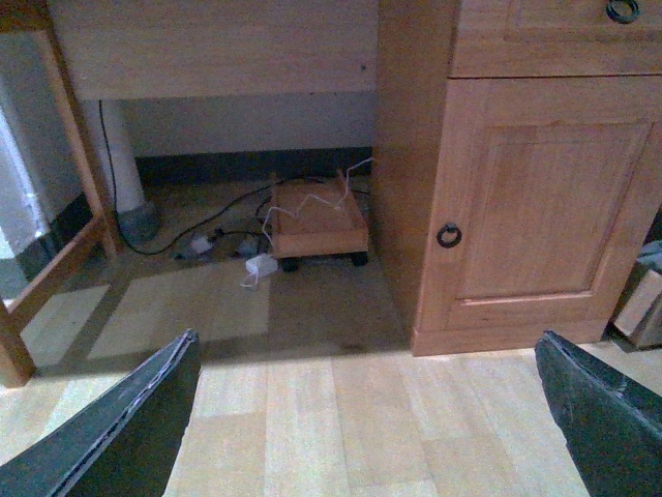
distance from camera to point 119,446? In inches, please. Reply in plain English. Looking through the camera, point 119,446 is about 2.7 inches away.
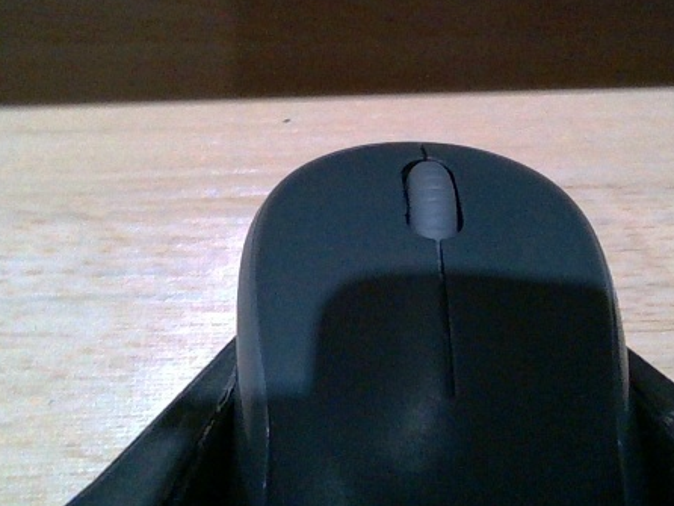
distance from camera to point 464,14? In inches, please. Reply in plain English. Looking through the camera, point 464,14 is about 5.4 inches away.
